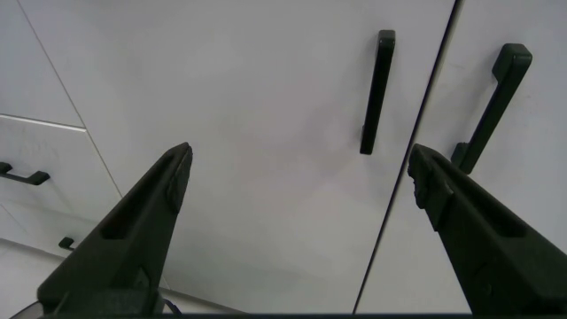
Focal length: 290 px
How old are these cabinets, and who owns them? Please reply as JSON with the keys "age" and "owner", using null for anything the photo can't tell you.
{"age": null, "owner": null}
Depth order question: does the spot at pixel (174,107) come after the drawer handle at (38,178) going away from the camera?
no
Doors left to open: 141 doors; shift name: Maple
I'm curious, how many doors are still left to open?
There are 141 doors left to open.
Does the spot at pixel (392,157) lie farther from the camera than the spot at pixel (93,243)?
yes
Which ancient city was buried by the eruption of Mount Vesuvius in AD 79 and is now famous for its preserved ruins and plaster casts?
That city was Pompeii.
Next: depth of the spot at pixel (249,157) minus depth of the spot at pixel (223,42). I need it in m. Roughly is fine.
approx. 0.08 metres
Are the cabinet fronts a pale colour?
Yes, they are
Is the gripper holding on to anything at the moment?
No, nothing
